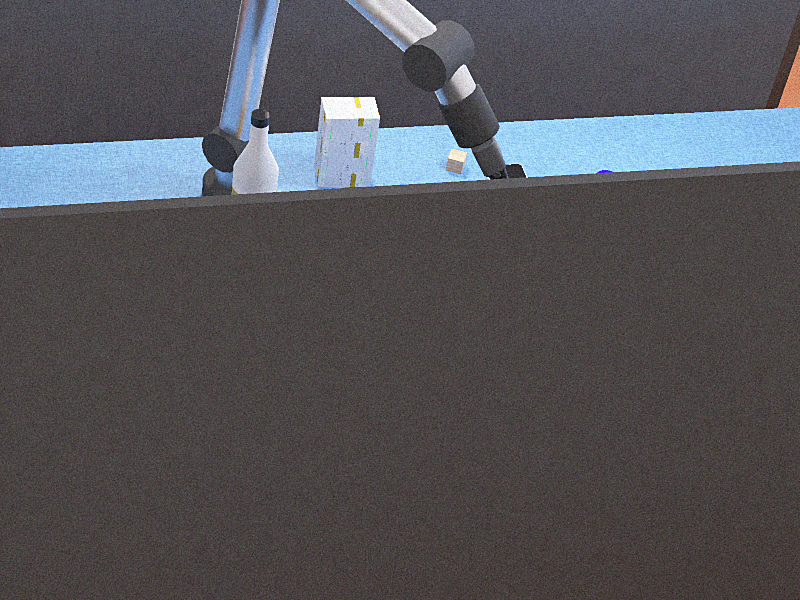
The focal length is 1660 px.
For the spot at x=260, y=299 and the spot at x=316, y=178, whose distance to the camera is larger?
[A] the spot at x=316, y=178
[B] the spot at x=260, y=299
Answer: [A] the spot at x=316, y=178
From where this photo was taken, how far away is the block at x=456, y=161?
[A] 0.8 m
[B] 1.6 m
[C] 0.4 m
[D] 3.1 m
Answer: [D] 3.1 m
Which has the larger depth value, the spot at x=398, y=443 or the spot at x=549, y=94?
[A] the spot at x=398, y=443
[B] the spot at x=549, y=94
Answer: [B] the spot at x=549, y=94
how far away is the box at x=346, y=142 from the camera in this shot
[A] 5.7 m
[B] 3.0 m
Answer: [B] 3.0 m
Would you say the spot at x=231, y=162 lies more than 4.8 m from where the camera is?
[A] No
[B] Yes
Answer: [A] No
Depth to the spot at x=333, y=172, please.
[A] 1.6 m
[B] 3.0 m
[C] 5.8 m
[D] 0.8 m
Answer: [B] 3.0 m
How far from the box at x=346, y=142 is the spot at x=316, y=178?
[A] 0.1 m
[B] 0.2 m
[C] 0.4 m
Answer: [A] 0.1 m
